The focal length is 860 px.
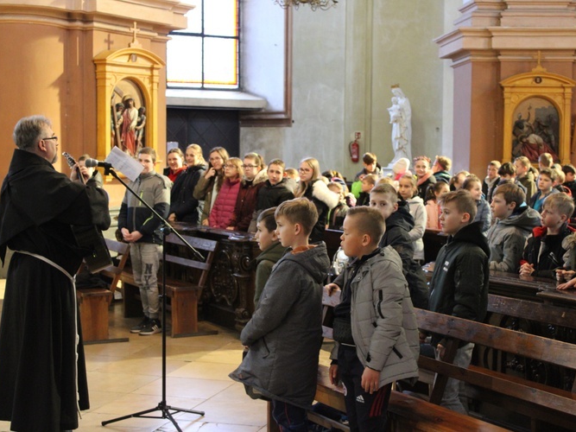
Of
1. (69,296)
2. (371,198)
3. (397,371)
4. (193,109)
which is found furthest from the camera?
(193,109)

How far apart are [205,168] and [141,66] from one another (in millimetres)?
3573

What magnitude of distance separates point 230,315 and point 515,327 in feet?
12.0

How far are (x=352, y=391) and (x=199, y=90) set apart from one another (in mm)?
17334

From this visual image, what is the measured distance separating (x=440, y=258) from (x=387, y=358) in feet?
4.00

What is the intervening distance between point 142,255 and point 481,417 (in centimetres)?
397

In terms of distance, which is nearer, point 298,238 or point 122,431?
point 298,238

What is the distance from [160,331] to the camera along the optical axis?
27.2 ft

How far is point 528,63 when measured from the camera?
48.4 feet

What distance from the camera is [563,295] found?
4.90 meters

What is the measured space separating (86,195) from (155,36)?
9.47 m

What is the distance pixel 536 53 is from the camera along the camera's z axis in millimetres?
14615

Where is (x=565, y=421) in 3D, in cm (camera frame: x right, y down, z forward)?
(136, 100, 419)

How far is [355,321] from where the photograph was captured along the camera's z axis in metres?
3.94

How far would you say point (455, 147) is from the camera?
15.8m

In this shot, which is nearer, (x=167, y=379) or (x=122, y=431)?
(x=122, y=431)

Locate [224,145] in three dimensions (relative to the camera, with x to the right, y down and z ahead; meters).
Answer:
(-1.53, -1.71, 20.81)

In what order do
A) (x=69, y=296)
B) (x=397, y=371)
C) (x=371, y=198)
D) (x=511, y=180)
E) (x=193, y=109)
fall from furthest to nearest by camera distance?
(x=193, y=109)
(x=511, y=180)
(x=371, y=198)
(x=69, y=296)
(x=397, y=371)

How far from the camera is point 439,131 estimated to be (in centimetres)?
2087

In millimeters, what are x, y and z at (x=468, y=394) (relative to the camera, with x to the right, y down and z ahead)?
(994, 983, 4722)

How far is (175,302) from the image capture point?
810cm

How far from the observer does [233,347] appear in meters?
7.73

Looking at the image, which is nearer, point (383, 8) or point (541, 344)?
point (541, 344)
